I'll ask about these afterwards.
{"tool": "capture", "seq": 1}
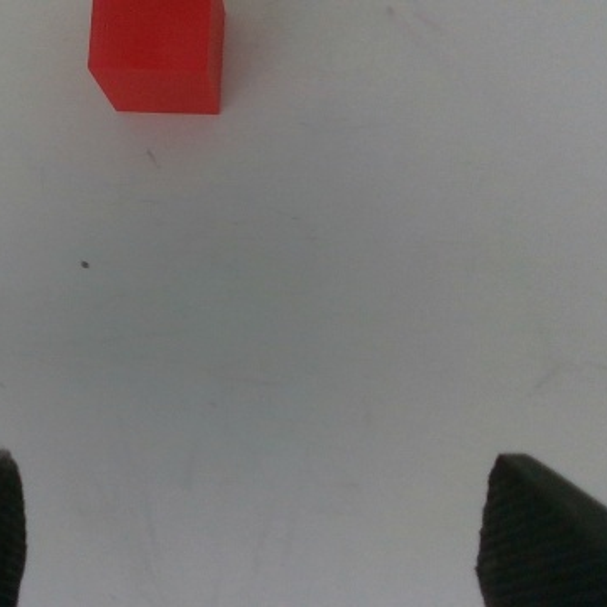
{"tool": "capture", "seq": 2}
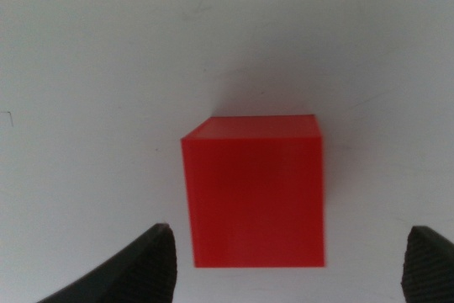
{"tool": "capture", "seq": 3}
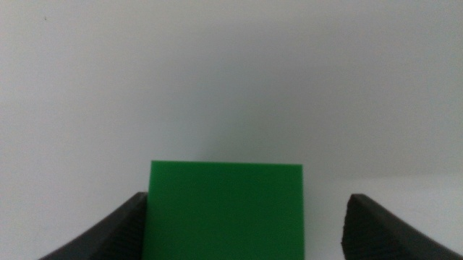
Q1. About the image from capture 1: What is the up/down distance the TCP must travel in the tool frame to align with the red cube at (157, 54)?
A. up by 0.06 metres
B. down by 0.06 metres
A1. A

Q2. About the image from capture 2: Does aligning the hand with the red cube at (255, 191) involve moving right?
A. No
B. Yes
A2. A

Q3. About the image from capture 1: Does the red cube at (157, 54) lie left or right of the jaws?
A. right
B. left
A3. B

